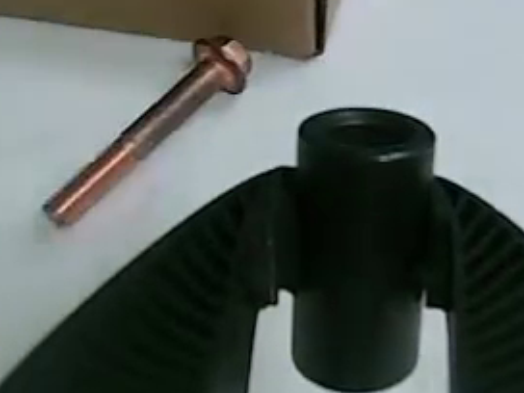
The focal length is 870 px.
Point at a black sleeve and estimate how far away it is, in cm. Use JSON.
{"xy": [361, 185], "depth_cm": 12.3}
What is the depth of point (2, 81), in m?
0.273
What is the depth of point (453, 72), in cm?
28.7
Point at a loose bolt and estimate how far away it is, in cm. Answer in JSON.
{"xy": [151, 131], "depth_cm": 25.0}
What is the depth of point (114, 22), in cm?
28.7
